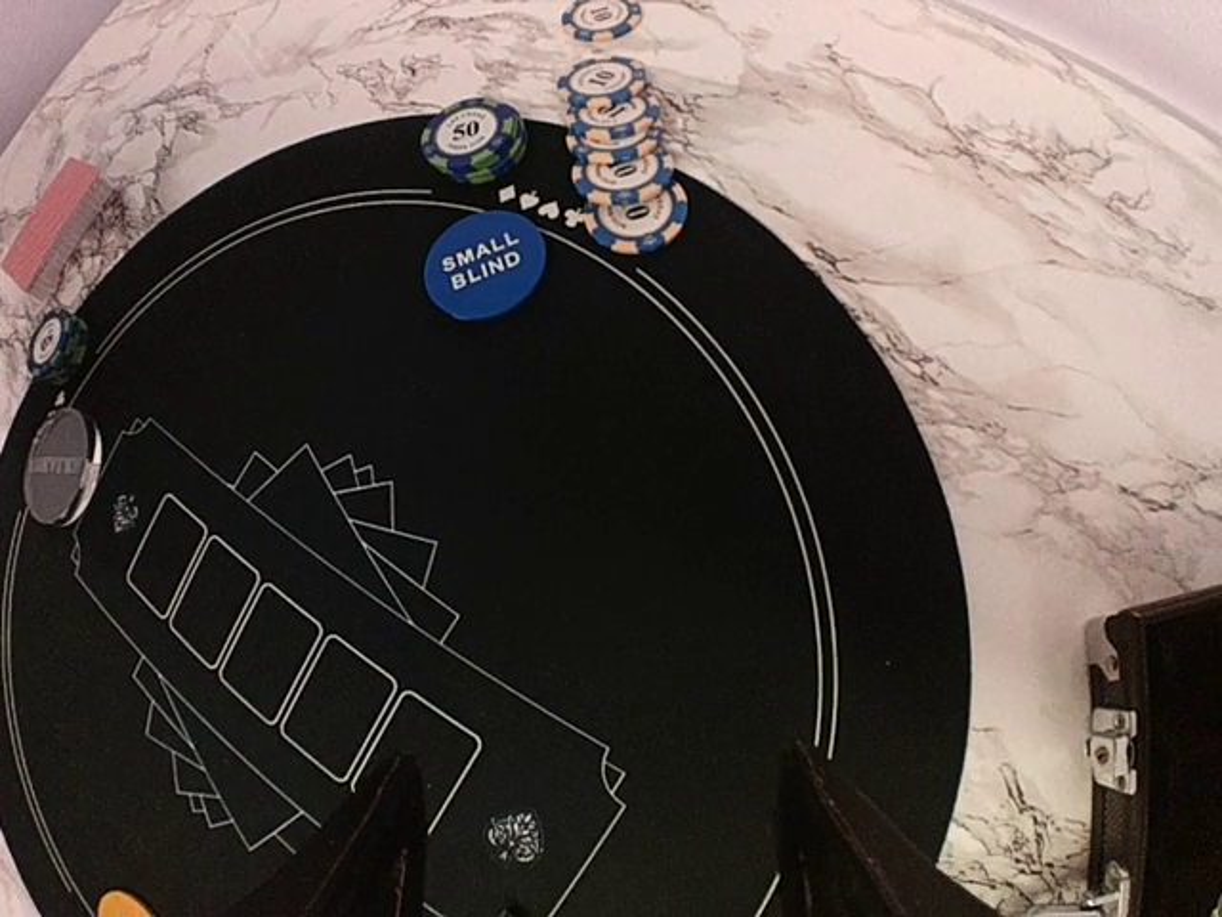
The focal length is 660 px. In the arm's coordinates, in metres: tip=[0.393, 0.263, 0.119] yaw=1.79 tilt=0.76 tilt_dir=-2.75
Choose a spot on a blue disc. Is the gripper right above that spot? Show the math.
Blue disc: at (485, 266)
Spot straight below the gripper: (654, 717)
Offset right in the picture ≈ -0.057 m
Offset up in the picture ≈ 0.161 m
Picture right, in the arm's axes = (cos(yaw), sin(yaw)) = (cos(1.79), sin(1.79)) = (-0.217, 0.976)
Picture up, in the arm's axes = (-sin(yaw), cos(yaw)) = (-0.976, -0.217)
Move = offset right * picture right + offset up * picture up = -0.057 * (-0.217, 0.976) + 0.161 * (-0.976, -0.217) = (-0.145, -0.091) m
Target = tip + move = (0.393, 0.263) + (-0.145, -0.091) = (0.248, 0.172) m
Distance to move = sqrt((-0.145)^2 + (-0.091)^2) = 0.171 m
Lined up (within 0.02 m)? 0.171 >= 0.02, so no
